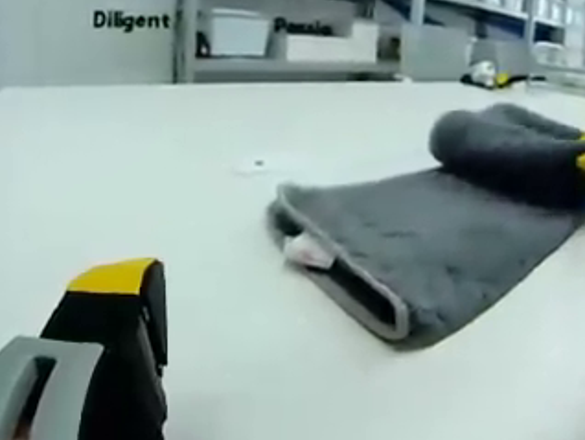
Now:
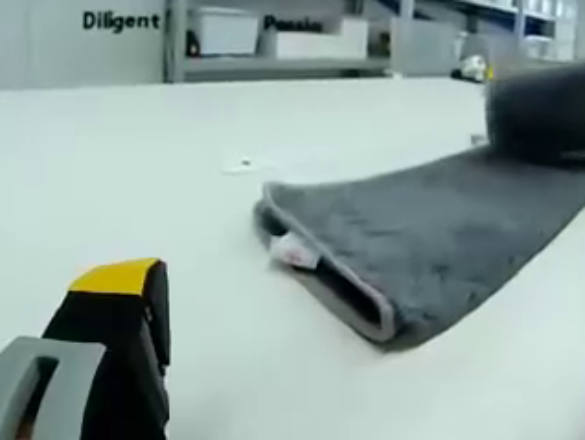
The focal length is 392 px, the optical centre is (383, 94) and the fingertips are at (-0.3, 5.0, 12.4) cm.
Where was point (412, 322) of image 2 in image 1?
[426, 322]
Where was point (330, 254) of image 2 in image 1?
[345, 255]
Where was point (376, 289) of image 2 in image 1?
[390, 290]
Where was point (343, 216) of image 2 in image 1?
[357, 217]
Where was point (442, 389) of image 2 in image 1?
[454, 388]
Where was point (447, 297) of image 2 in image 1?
[460, 298]
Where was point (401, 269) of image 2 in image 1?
[415, 270]
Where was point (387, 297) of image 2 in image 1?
[401, 297]
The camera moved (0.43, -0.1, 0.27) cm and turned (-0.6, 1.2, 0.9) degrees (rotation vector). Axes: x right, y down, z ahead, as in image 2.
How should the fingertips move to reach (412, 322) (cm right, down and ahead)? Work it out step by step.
In image 1: (426, 322)
Lens distortion: too large to triangulate
Depth by eye ≈ 16.4 cm
Right of the camera ≈ 1.4 cm
Down from the camera ≈ 10.9 cm
Offset = (right, down, depth) - fingertips = (1.4, 10.9, 16.4) - (-0.3, 5.0, 12.4) = (1.7, 5.9, 4.0) cm
Would the fingertips close on that exact spot? no
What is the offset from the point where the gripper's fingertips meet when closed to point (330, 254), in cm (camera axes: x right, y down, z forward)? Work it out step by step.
In image 1: (345, 255)
Lens distortion: small
With the camera's turn undone = (345, 255) rotated by (0.6, -1.2, -0.9) degrees = (339, 251)
Parallax in x = 339 - 330 = 9 px, too small to triangulate
Depth by eye ≈ 20.1 cm
Right of the camera ≈ -2.9 cm
Down from the camera ≈ 8.8 cm
Offset = (right, down, depth) - fingertips = (-2.9, 8.8, 20.1) - (-0.3, 5.0, 12.4) = (-2.6, 3.8, 7.7) cm
Would the fingertips close on that exact spot? no
